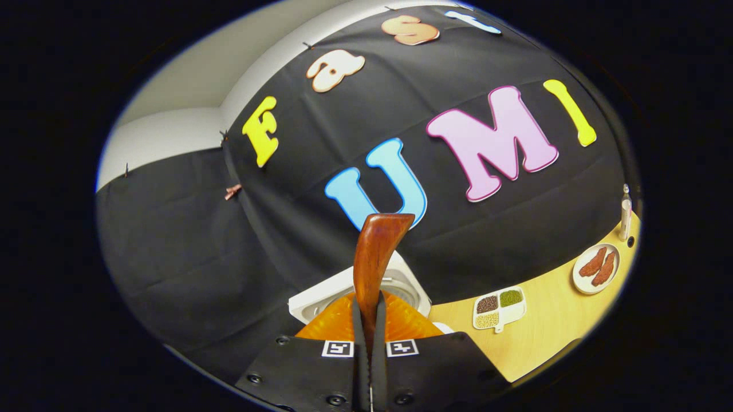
The surface at (252, 308) has a depth from the camera of 76.5 centimeters.
The spoon handle near (374, 257) has a depth from the camera of 10.2 centimeters.
The surface at (367, 246) has a depth from the camera of 10.1 centimeters.
The surface at (236, 131) has a depth from the camera of 72.9 centimeters.
